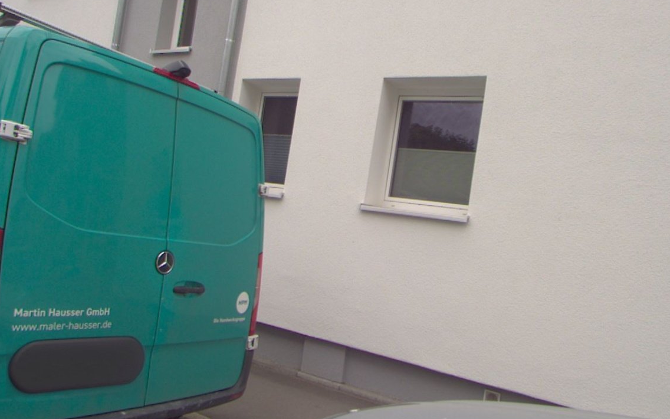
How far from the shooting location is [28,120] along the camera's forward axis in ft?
9.02

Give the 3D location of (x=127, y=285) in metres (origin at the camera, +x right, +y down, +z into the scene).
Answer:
(-1.08, 0.38, 3.07)

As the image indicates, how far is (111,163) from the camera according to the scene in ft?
9.93

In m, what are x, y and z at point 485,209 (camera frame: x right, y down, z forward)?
(1.34, 0.00, 5.11)

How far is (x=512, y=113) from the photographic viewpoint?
16.7ft

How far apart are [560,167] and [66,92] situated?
374 cm

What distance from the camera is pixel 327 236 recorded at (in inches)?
236

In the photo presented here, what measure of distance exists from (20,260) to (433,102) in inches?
166

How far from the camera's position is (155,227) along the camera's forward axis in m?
3.23

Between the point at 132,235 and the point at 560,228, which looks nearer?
the point at 132,235

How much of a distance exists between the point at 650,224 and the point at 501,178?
4.09ft

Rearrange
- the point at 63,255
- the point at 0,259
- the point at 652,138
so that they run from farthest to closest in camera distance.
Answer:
1. the point at 652,138
2. the point at 63,255
3. the point at 0,259

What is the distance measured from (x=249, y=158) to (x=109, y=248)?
119cm

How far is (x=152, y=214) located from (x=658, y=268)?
11.9ft

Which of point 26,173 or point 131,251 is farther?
point 131,251

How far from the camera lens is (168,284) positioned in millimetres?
3316

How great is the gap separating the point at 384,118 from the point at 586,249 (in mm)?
2338

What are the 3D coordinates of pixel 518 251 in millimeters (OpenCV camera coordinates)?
(1583, 344, 4929)

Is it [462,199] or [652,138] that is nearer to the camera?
[652,138]

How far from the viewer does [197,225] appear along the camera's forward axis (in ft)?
11.4

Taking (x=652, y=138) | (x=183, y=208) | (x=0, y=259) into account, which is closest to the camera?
(x=0, y=259)

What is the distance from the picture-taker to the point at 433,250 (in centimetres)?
534

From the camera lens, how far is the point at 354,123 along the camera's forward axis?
6.02 m
